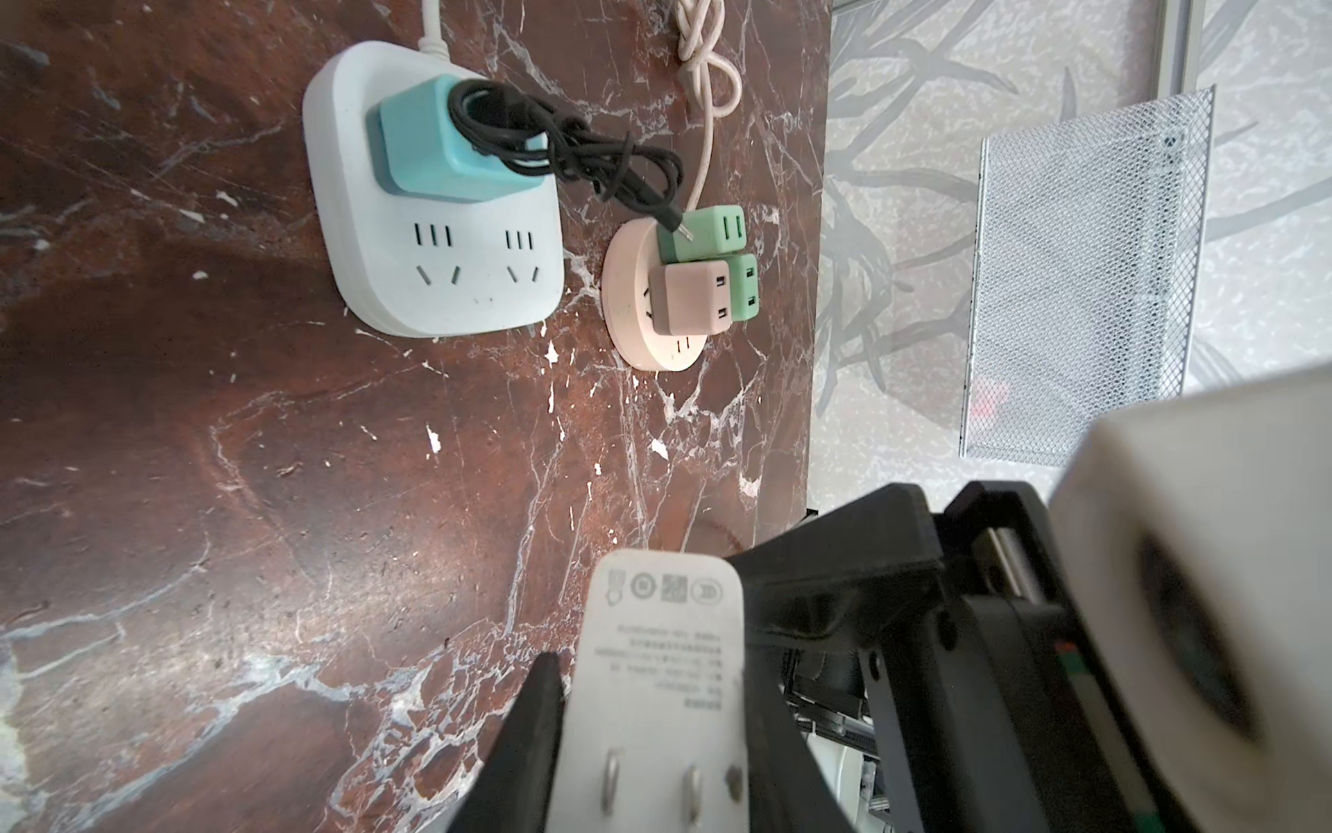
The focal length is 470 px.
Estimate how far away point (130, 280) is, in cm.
13.9
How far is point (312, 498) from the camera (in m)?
0.18
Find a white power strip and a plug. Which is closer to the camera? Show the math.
White power strip: pixel (441, 267), depth ≈ 18.7 cm
Plug: pixel (691, 287), depth ≈ 28.4 cm
Compare the depths: 18.7 < 28.4
Answer: white power strip
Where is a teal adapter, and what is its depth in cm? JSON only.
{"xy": [437, 166], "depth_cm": 14.6}
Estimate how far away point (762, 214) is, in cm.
50.9
